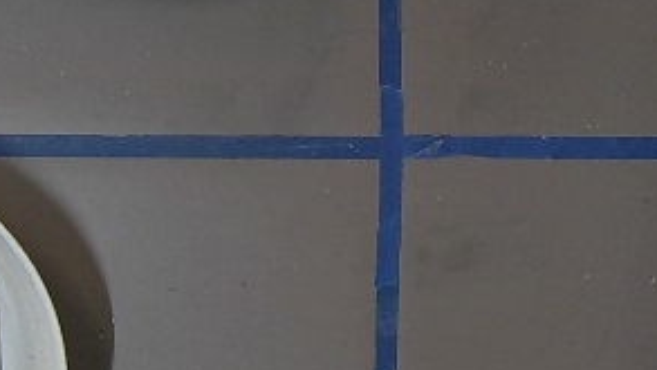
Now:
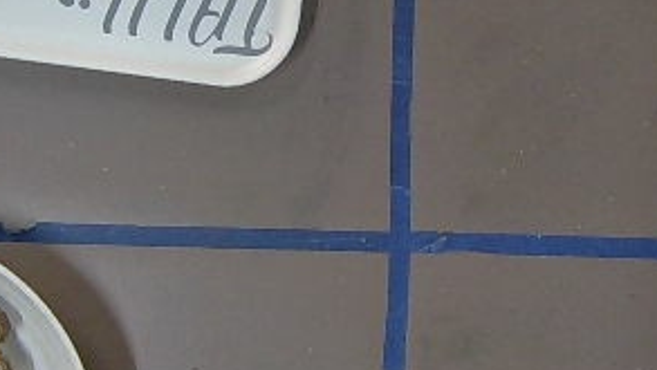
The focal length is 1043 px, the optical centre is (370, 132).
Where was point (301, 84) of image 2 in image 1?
out of view
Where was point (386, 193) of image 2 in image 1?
[375, 94]
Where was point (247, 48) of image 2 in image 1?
out of view
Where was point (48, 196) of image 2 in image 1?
[0, 104]
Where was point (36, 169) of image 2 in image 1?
out of view
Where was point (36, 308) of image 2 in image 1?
out of view
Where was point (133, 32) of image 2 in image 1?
out of view
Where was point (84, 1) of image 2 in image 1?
out of view
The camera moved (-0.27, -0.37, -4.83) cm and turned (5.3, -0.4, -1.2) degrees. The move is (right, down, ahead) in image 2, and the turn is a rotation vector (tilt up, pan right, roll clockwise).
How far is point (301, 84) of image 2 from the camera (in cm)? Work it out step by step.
Match in image 1: out of view, so can't triangulate
Depth ≈ 49.9 cm
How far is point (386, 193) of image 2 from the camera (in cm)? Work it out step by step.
Match in image 1: (375, 94)
Lens distortion: small
Without the rotation = (375, 94) rotated by (-5.3, 0.4, 1.2) degrees = (382, 191)
Disparity in x = 382 − 386 = -4 px, too small to triangulate
Depth ≈ 50.1 cm
